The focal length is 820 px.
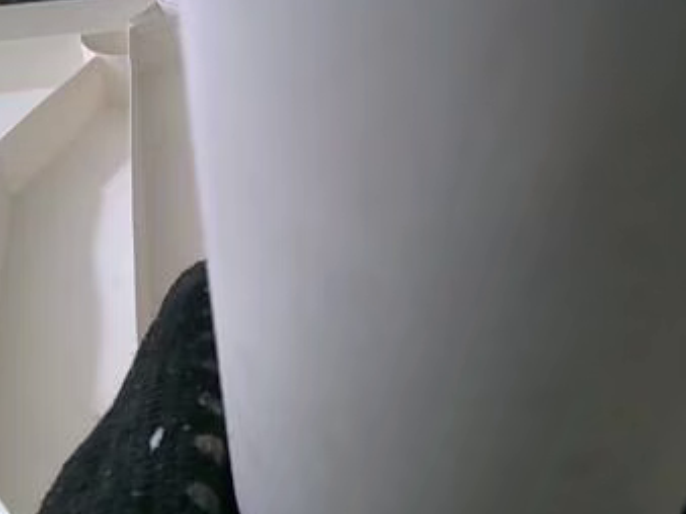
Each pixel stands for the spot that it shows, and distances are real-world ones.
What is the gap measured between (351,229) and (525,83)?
16 mm

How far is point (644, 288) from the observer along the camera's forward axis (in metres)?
0.057

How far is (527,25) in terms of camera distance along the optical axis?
0.048 metres

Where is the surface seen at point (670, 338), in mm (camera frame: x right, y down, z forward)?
(24, 6, 60)

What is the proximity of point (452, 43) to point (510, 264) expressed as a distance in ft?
0.051

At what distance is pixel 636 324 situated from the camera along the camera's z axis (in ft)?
0.192

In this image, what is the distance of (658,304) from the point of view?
0.190 ft

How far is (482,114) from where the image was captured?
5.2 cm

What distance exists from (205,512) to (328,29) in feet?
0.116

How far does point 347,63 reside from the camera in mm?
52

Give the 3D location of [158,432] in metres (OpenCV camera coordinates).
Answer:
(-0.014, 0.013, 0.063)

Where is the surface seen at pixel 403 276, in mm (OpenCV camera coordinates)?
(4, 1, 58)

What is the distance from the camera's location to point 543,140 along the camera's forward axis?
0.170 feet

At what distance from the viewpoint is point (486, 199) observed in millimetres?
54

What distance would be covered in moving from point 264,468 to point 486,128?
1.09 inches

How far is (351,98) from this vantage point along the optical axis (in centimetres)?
5.3
